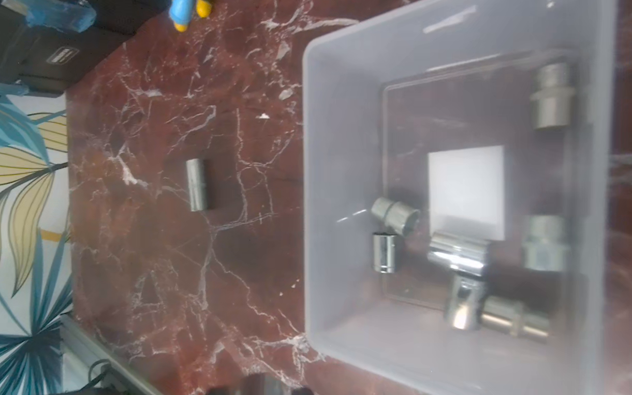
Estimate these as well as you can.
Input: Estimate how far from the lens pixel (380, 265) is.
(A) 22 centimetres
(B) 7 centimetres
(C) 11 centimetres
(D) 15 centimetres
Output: (A) 22 centimetres
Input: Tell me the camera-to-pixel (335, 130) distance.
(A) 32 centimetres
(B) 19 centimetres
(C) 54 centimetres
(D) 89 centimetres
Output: (B) 19 centimetres
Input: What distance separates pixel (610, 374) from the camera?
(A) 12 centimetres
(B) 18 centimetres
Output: (B) 18 centimetres
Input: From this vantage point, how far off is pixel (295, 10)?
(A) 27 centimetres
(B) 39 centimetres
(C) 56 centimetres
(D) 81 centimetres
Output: (A) 27 centimetres
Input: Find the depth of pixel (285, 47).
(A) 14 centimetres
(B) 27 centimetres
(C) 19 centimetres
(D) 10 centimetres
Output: (B) 27 centimetres
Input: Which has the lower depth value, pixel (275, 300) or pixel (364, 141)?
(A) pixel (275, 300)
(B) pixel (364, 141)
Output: (B) pixel (364, 141)
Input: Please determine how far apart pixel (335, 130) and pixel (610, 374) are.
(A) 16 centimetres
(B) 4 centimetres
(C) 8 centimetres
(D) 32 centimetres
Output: (A) 16 centimetres
